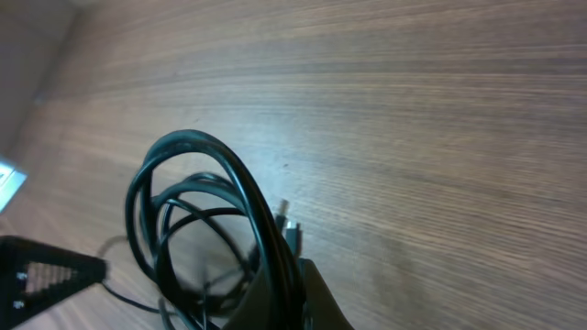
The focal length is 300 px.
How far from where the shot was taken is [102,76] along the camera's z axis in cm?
60.0

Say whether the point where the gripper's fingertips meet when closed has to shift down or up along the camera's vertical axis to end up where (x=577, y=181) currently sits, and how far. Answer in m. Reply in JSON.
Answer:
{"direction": "up", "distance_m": 0.024}

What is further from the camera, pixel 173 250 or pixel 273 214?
pixel 173 250

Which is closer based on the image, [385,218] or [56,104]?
[385,218]

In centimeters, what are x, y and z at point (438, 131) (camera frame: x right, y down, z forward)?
(12.3, -2.7, 24.6)

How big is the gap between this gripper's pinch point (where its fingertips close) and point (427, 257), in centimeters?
16.8

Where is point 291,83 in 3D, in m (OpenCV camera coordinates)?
(0.001, -0.093, 0.343)

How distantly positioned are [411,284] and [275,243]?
183 mm

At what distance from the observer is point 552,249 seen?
0.189m

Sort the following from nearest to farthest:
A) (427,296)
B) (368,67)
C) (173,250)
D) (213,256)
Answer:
(427,296) < (368,67) < (213,256) < (173,250)

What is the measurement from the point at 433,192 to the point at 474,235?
41mm

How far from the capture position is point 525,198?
20.4 centimetres

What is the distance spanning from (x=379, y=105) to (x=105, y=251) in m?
0.409

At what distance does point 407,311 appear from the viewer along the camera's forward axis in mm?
217

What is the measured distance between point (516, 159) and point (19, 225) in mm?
787

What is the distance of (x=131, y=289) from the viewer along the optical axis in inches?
14.41

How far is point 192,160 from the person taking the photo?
38.3 cm

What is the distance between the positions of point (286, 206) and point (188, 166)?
160mm

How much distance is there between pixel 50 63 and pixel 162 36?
46.2 centimetres

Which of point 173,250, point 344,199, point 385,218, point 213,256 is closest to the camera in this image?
point 385,218

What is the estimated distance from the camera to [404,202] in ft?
0.797

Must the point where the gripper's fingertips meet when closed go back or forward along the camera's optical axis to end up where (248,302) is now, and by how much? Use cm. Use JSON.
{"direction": "back", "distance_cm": 2.9}

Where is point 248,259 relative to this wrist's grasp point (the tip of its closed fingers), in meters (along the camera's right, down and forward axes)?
(-0.042, 0.060, 0.202)

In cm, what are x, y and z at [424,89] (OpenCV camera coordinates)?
(11.9, -6.7, 26.3)

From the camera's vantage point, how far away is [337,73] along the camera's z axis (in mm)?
316

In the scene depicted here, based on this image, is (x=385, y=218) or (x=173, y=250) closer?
(x=385, y=218)

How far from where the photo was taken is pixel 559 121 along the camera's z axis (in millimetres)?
208
